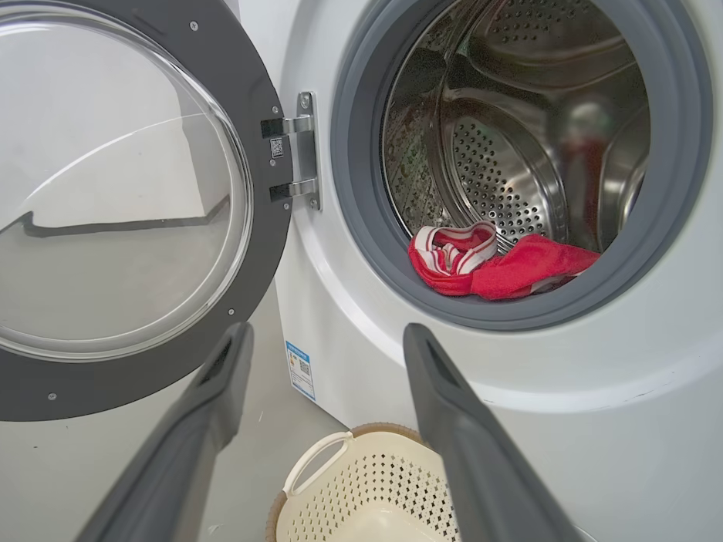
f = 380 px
Is the surface at 715,414 at less than 5 inches from the camera? True or false?
Answer:
False
I need to know: is the surface at 251,250 over 50 inches from the camera? True or false?
Answer:
False
Estimate the camera's range to the surface at 664,442.
Answer:
Its depth is about 12.2 inches.
